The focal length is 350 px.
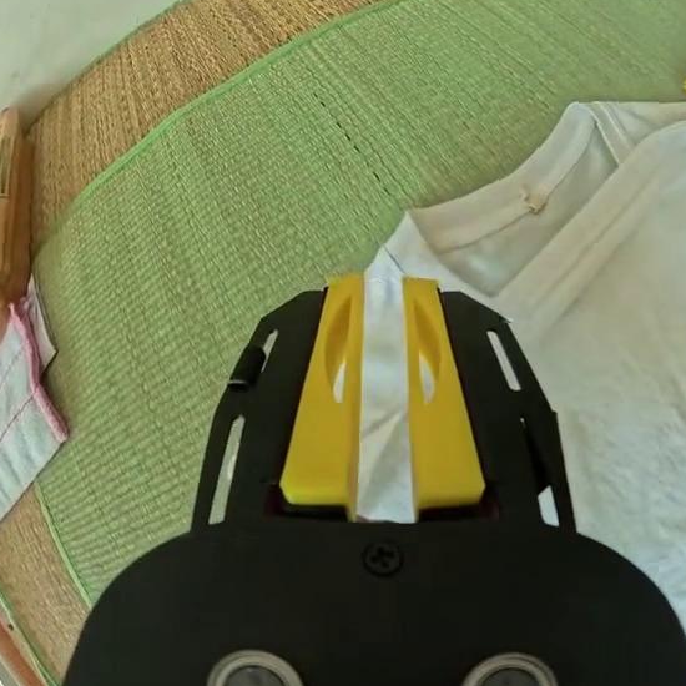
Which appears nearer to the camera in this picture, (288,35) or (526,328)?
(526,328)

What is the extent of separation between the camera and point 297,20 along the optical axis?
11.23 inches

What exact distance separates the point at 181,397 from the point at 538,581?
265mm

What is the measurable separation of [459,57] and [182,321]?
1.107ft

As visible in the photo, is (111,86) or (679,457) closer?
(679,457)

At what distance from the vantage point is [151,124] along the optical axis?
30.7 cm

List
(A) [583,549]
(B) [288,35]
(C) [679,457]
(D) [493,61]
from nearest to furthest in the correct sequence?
(A) [583,549] < (C) [679,457] < (D) [493,61] < (B) [288,35]

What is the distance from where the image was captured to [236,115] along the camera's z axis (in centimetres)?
28.1

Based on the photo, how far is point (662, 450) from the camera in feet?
0.591

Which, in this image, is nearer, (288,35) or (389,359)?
(389,359)

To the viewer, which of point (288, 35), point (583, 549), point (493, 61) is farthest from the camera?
point (288, 35)

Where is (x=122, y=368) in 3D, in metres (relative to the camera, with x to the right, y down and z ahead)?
(-0.191, 0.027, 0.275)

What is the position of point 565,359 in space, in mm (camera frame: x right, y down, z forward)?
(149, 15, 206)

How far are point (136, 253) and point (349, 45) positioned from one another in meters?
0.286

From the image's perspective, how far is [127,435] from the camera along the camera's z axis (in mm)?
268

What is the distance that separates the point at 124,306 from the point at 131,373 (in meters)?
0.060

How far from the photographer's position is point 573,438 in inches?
7.84

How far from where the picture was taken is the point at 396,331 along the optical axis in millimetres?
223

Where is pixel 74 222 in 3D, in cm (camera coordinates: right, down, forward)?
(-30.3, -12.0, 31.1)

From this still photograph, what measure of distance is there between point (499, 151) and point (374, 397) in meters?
0.207

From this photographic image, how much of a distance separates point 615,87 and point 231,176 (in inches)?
14.65

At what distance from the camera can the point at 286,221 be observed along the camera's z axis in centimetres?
25.7

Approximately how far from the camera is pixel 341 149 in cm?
25.3
